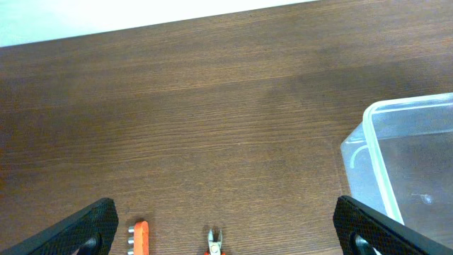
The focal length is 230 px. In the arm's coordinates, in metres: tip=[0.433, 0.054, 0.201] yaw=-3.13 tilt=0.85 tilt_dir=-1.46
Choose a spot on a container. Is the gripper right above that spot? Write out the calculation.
Container: pixel (397, 149)
Going straight down, the gripper lands at: (243, 218)
Offset right in the image ≈ 0.202 m
Offset up in the image ≈ 0.086 m
Image right, in the arm's axes = (cos(yaw), sin(yaw)) = (cos(-3.13), sin(-3.13)) = (-1.000, -0.012)
Image up, in the arm's axes = (-sin(yaw), cos(yaw)) = (0.012, -1.000)
Move = offset right × image right + offset up × image up = 0.202 × (-1.000, -0.012) + 0.086 × (0.012, -1.000) = (-0.201, -0.088) m
Target = tip + move = (0.433, 0.054) + (-0.201, -0.088) = (0.232, -0.034) m
Length of the move = √((-0.201)² + (-0.088)²) = 0.219 m
Lined up (within 0.02 m)? 0.219 ≥ 0.02, so no
